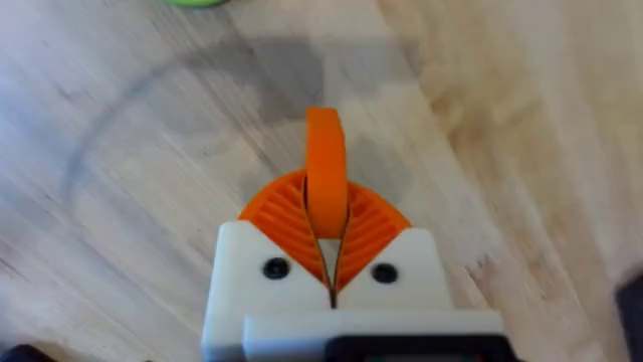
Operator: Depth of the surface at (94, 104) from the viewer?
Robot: 252 mm
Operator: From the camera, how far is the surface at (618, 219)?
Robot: 400 mm
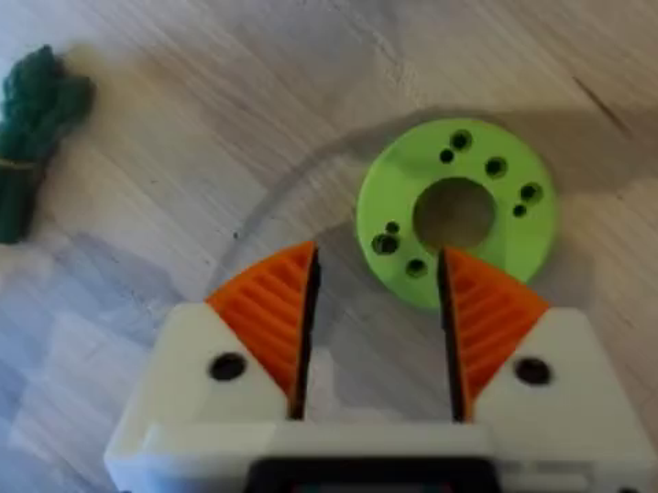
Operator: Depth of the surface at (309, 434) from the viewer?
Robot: 114 mm
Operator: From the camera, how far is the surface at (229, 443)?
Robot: 117 mm
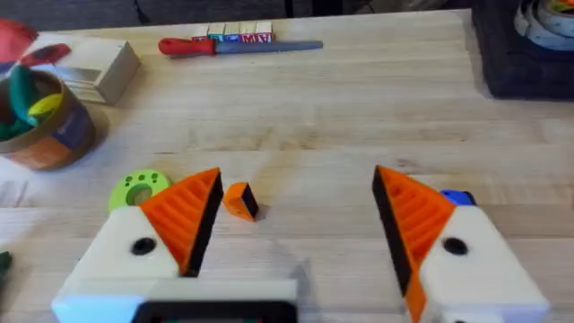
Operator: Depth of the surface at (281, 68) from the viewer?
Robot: 594 mm
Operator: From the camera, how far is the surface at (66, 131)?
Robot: 480 mm
